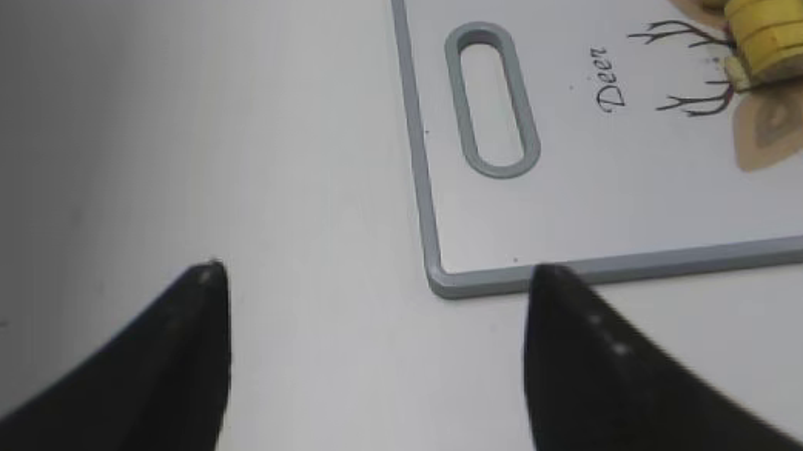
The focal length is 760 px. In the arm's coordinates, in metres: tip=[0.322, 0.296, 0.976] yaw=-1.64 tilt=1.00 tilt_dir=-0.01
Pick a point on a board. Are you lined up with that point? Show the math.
Board: pixel (604, 160)
Where the gripper would land if lowered vertically: below the image
Offset right in the image: about 0.102 m
Offset up in the image: about 0.168 m
Image right, in the arm's axes = (cos(yaw), sin(yaw)) = (cos(-1.64), sin(-1.64)) = (-0.069, -0.998)
Image up, in the arm's axes = (-sin(yaw), cos(yaw)) = (0.998, -0.069)
Move = offset right * image right + offset up * image up = 0.102 * (-0.069, -0.998) + 0.168 * (0.998, -0.069) = (0.161, -0.113) m
New position = tip + move = (0.322, 0.296) + (0.161, -0.113) = (0.483, 0.183) m
Distance to move = sqrt(0.161^2 + (-0.113)^2) = 0.197 m
Lined up (within 0.02 m)? 0.197 >= 0.02, so no
